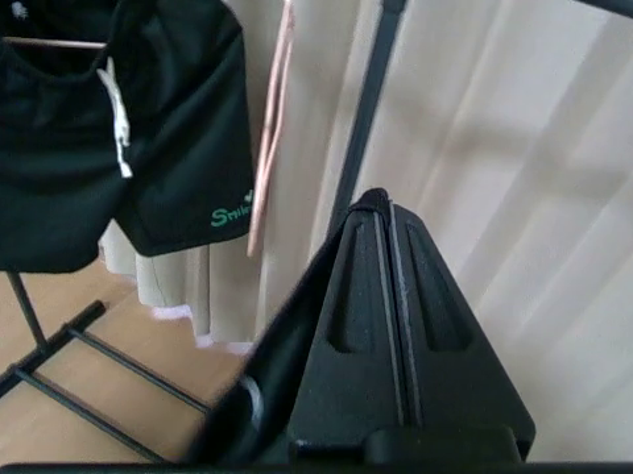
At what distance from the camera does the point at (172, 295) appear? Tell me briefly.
Depth: 1.30 meters.
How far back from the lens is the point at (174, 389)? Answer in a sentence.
Its depth is about 1.25 meters.
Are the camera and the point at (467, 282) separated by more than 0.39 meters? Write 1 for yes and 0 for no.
1
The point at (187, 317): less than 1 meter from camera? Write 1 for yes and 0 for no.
0
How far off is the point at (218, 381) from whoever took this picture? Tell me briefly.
1.30 meters or so.
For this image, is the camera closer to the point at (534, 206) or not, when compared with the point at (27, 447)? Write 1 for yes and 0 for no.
1
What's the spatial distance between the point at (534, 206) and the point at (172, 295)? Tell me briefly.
About 1.04 meters apart.
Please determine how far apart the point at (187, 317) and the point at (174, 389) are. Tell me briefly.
About 0.26 meters apart.
